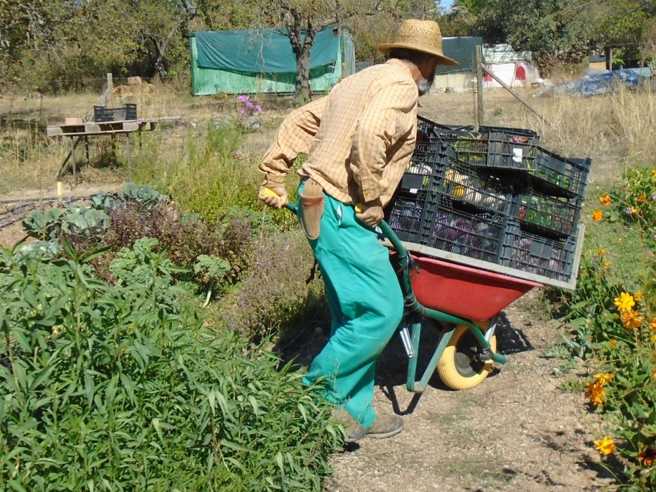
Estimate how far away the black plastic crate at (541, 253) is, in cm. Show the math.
Edge pixels: (499, 254), (578, 254)
True size ≈ 35.7 cm
Apparent size = 578 - 499 = 79 px
Focal length ≈ 770 px
Distance = focal length · true size / apparent size = 770 · 35.7 / 79 = 348.0 cm
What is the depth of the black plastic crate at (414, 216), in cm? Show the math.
Edge pixels: (402, 186), (402, 240)
True size ≈ 23.3 cm
Apparent size = 240 - 186 = 54 px
Distance = focal length · true size / apparent size = 770 · 23.3 / 54 = 332.2 cm
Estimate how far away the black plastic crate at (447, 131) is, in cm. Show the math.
Edge pixels: (417, 130), (478, 133)
True size ≈ 29.3 cm
Apparent size = √((478 - 417)² + (133 - 130)²) = 61 px
Distance = focal length · true size / apparent size = 770 · 29.3 / 61 = 369.9 cm
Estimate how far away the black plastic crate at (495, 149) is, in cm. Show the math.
Edge pixels: (455, 133), (538, 140)
True size ≈ 38.0 cm
Apparent size = √((538 - 455)² + (140 - 133)²) = 83 px
Distance = focal length · true size / apparent size = 770 · 38.0 / 83 = 352.5 cm
